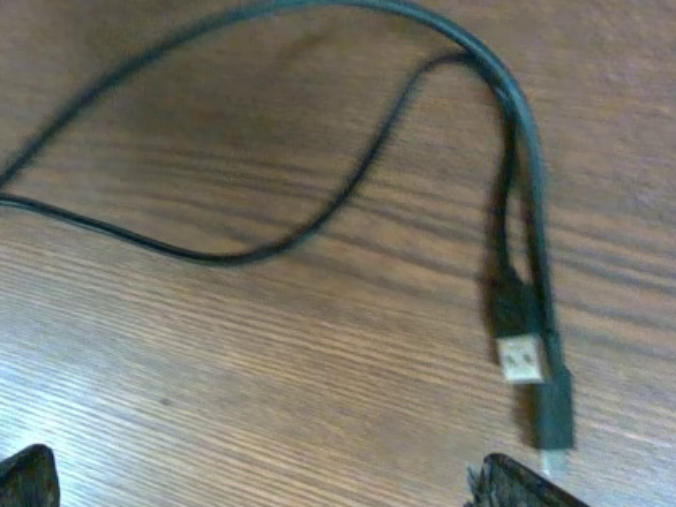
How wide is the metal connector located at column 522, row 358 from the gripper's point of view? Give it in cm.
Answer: 1.2 cm
